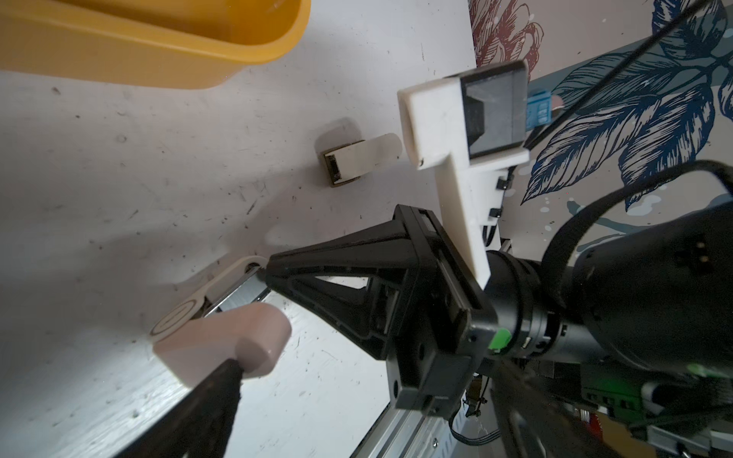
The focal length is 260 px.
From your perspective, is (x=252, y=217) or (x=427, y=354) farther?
(x=252, y=217)

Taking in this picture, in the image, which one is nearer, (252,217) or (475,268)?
(475,268)

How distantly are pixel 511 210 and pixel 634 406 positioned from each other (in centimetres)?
49.3

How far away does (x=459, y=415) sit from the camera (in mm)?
357

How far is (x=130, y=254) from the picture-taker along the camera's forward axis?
122 millimetres

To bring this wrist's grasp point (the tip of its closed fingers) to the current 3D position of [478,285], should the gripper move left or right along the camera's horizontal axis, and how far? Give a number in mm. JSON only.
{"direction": "right", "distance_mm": 52}

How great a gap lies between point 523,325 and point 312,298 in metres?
0.11

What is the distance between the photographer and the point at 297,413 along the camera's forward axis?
7.16 inches

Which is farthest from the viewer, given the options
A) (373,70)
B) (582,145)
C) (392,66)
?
(582,145)

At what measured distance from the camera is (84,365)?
11.0 centimetres

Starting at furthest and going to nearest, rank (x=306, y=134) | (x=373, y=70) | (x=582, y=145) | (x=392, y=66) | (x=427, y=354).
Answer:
1. (x=582, y=145)
2. (x=392, y=66)
3. (x=373, y=70)
4. (x=306, y=134)
5. (x=427, y=354)

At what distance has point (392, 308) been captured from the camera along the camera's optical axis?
0.13 m

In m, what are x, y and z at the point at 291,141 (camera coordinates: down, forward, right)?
(-0.056, 0.189, -0.054)

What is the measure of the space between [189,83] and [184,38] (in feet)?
0.17

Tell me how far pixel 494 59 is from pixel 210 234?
60.5 cm

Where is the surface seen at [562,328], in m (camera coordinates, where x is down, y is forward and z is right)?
(0.053, 0.138, 0.106)

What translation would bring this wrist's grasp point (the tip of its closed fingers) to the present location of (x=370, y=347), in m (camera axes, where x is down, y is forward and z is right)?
(0.015, 0.051, 0.004)

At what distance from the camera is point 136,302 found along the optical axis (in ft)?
0.40

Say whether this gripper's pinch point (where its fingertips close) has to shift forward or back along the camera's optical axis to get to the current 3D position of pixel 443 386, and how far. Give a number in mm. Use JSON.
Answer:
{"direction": "forward", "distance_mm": 21}

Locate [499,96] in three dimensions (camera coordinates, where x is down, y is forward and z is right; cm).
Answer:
(-4.5, 9.8, 5.1)

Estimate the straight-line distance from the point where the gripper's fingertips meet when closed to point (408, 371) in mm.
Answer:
42

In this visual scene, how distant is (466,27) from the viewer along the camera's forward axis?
465mm

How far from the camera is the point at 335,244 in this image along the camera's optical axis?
0.14m

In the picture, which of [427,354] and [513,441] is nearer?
[513,441]

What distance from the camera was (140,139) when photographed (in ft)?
0.41

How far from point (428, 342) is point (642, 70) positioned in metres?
0.56

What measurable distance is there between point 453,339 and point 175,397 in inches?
5.56
